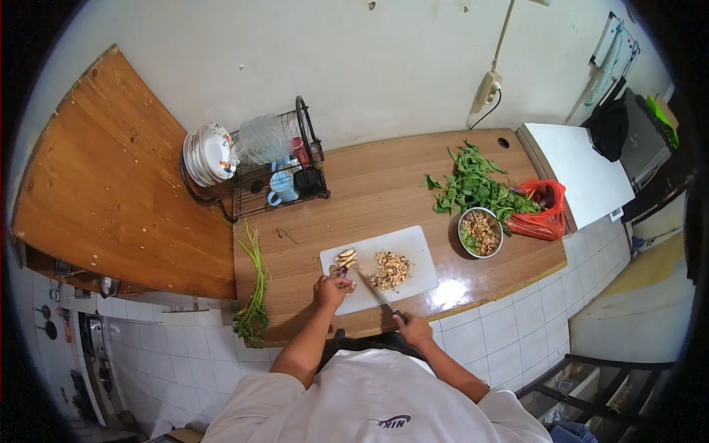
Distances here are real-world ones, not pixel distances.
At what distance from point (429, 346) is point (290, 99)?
0.862 metres

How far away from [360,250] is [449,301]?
1.176 feet

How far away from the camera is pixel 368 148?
90.4 centimetres

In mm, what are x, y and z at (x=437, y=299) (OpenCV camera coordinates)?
(282, 245, 700)

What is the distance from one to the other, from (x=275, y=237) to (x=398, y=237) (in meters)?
0.450

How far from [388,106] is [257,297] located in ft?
2.806

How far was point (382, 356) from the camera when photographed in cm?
44.8

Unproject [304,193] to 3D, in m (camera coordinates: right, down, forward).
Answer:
(-0.193, -0.130, 0.858)

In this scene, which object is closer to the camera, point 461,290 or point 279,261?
point 461,290

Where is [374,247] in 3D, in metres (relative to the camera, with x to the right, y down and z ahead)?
(0.071, 0.069, 0.774)

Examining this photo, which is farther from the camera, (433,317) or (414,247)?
(414,247)

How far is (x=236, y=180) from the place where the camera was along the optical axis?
35.99 inches

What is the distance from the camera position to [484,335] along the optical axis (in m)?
1.209

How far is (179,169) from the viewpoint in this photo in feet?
1.723

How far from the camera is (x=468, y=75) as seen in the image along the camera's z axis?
0.652 metres

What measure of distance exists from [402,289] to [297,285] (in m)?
0.359

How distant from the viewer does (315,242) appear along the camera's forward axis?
79.9 centimetres

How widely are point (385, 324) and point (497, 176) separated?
745mm

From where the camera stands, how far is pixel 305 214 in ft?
2.750

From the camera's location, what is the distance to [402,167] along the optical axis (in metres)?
0.852
